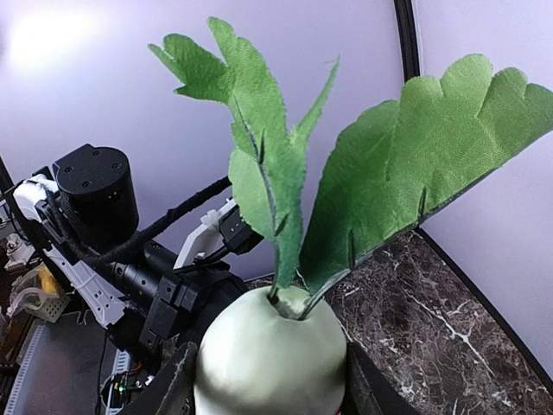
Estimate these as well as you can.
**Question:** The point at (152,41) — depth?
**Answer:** It's about 0.492 m away.

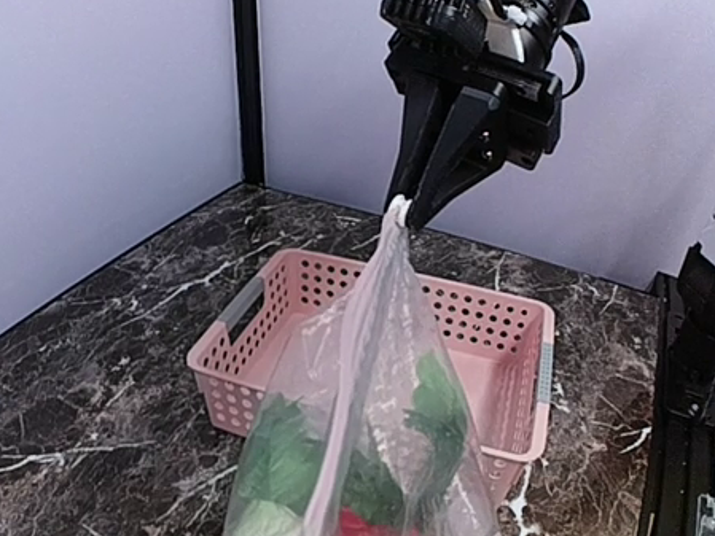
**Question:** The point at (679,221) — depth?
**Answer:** It's about 0.711 m away.

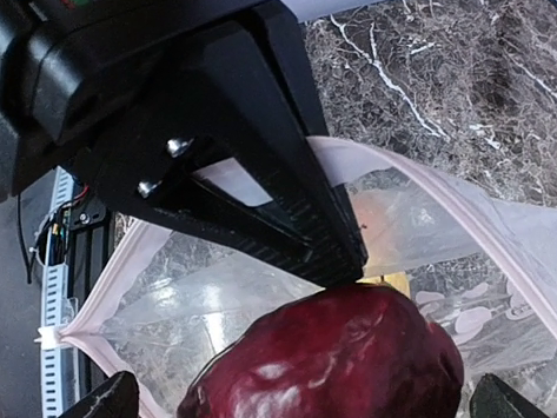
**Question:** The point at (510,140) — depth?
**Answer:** It's about 0.400 m away.

